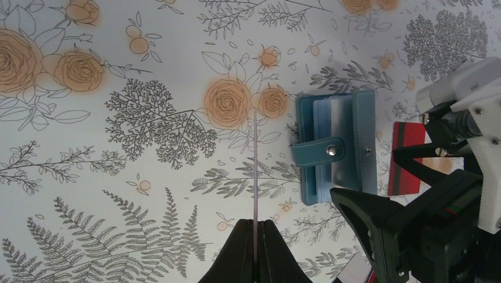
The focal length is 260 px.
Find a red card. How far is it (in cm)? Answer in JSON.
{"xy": [409, 132], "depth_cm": 29.3}
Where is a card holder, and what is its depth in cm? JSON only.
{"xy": [312, 150], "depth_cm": 21.9}
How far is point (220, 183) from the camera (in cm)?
21.5
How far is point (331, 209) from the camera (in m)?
0.262
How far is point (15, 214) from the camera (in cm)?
16.5
